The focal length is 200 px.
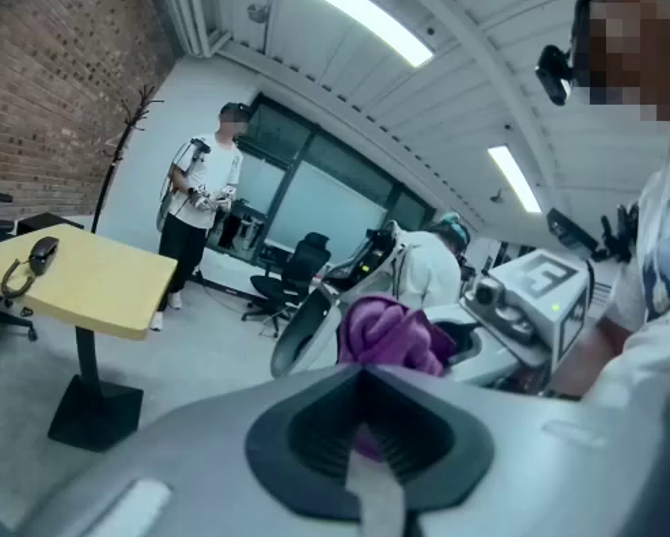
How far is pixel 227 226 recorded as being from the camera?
252.1 cm

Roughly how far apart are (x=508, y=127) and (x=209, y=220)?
2.746 metres

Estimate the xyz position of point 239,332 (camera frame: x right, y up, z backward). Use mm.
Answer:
(-882, -585, -1794)

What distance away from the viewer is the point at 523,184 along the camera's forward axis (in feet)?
4.960

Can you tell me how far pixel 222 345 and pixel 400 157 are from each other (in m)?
3.077

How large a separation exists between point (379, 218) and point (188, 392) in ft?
10.230

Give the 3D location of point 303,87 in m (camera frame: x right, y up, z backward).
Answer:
(-0.431, 2.160, -1.989)

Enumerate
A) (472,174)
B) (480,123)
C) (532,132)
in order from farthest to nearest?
(472,174) → (480,123) → (532,132)

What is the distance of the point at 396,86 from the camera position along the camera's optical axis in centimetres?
158.7

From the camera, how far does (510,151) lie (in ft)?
4.177

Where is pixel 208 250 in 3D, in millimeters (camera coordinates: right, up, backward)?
(-1644, 222, -2488)

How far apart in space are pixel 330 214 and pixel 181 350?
2.379 meters

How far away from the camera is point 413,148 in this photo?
99.34 inches

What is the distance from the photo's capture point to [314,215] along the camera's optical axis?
2.840 metres

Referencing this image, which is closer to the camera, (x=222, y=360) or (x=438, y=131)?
(x=222, y=360)

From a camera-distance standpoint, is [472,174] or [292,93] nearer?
[292,93]

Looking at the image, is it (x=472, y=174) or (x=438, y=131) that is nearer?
(x=438, y=131)

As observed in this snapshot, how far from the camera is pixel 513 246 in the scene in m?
3.122

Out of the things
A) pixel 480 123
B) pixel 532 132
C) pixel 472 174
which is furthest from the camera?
pixel 472 174

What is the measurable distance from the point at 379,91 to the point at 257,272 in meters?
2.616

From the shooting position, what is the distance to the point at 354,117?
7.436 feet

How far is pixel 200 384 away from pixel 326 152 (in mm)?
2907

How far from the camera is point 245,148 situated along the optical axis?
2.342 meters
